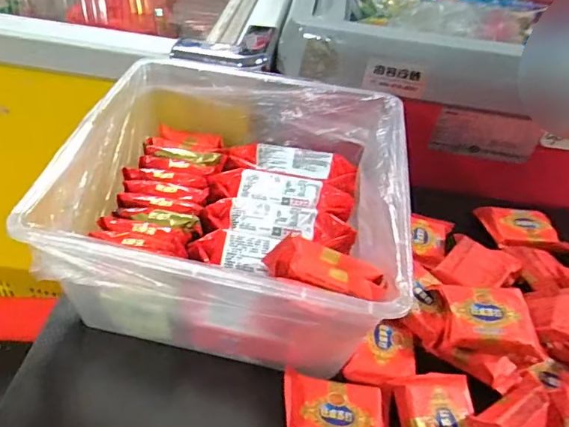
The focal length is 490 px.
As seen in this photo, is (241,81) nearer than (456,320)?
No

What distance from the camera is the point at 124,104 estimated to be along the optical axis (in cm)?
50.4

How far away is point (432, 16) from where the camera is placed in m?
0.709

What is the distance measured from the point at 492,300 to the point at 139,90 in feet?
1.363

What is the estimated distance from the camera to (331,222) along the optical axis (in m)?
0.507

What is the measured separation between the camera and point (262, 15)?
690mm

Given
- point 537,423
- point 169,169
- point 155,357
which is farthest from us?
point 169,169

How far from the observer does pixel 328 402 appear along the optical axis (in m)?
0.411

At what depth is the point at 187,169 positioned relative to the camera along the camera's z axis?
0.527m

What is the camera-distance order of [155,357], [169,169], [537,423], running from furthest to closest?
[169,169] > [155,357] > [537,423]

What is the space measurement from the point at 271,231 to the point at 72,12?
1.729 m

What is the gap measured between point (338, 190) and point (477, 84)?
39.2 cm

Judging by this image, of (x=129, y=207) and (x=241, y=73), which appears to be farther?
(x=241, y=73)

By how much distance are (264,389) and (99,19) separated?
185.7 centimetres

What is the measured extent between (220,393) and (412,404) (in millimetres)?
169

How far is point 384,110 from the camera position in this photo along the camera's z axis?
536mm

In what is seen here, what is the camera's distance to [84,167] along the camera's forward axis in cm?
43.3

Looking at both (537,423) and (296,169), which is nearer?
(537,423)

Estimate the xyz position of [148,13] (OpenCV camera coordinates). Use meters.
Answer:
(-0.515, -0.751, 1.809)

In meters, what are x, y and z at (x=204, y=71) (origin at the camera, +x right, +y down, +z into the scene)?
(-0.091, -0.159, 0.547)

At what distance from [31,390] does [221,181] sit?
10.69 inches

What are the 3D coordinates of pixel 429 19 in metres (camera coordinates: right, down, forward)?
(0.202, -0.272, 0.712)

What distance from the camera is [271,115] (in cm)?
57.1
